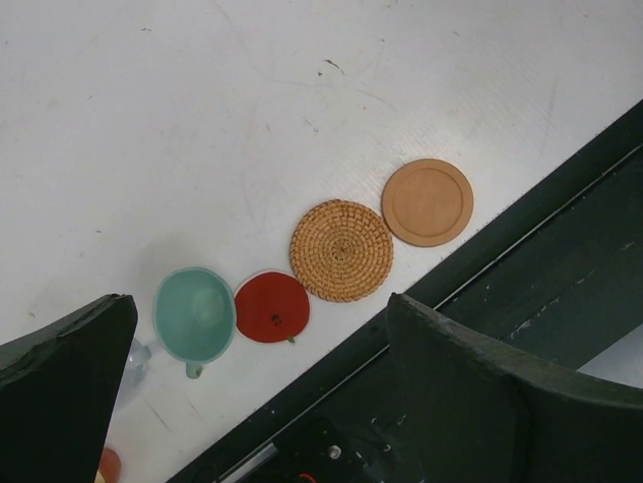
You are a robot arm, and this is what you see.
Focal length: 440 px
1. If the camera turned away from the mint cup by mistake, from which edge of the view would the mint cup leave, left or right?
Left
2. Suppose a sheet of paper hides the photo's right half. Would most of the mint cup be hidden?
No
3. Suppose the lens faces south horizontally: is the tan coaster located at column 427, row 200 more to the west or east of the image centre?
West
